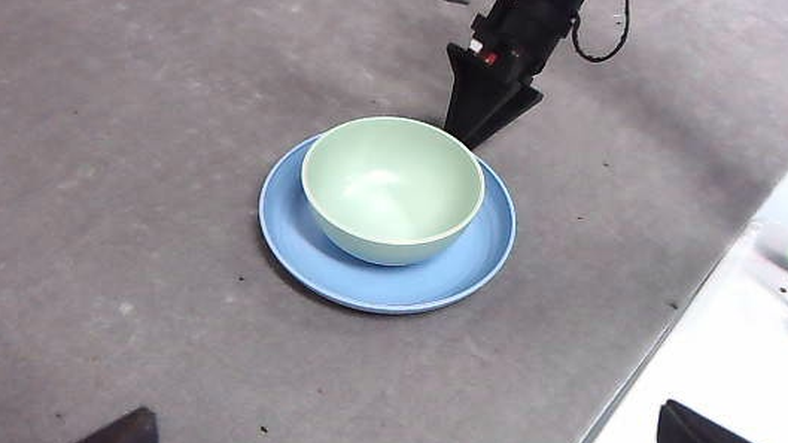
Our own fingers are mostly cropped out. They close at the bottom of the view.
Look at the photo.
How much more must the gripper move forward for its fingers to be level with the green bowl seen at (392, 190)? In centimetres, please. 43.9 centimetres.
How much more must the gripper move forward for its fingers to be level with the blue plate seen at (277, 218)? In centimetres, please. 39.5 centimetres.
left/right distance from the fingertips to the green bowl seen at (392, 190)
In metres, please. Left: 0.016 metres.
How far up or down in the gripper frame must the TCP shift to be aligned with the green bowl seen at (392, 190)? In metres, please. Down: 0.070 metres.
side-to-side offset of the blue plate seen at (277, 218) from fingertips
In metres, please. Left: 0.103 metres.
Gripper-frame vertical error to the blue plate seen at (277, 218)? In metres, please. Down: 0.081 metres.
